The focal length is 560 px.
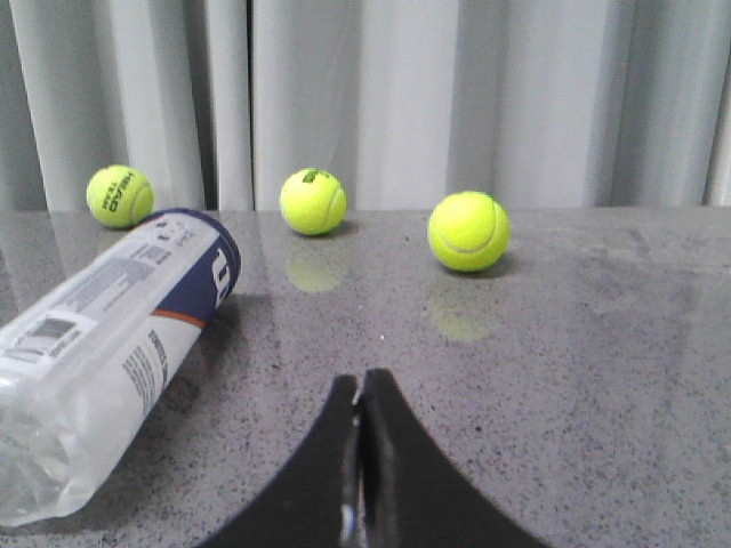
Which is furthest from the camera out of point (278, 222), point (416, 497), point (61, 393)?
point (278, 222)

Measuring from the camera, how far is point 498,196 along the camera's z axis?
0.685m

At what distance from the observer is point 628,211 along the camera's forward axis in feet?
2.118

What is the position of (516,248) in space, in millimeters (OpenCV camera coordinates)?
(146, -12, 532)

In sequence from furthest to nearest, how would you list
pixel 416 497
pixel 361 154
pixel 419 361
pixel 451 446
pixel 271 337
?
1. pixel 361 154
2. pixel 271 337
3. pixel 419 361
4. pixel 451 446
5. pixel 416 497

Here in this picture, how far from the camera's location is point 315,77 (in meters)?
0.639

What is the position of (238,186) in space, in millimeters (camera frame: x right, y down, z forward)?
(-148, -89, 674)

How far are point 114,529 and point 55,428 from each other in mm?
51

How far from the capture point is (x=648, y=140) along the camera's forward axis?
656 mm

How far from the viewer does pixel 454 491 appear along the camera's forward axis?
0.234ft

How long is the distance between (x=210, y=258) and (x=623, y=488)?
0.852 ft

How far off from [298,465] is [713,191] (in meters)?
0.723

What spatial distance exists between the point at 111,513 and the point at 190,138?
512mm

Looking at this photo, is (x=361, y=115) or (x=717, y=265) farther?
(x=361, y=115)

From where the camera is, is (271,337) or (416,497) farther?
(271,337)

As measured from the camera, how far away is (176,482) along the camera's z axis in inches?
9.78

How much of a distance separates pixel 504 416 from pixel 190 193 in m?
0.513

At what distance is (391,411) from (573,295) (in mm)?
369

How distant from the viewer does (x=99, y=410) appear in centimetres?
22.0

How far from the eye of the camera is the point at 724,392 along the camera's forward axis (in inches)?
12.03

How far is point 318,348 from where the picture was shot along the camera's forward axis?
0.356 metres

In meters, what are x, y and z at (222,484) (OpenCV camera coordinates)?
(-0.061, 0.097, 0.246)

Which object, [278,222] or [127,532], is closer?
[127,532]
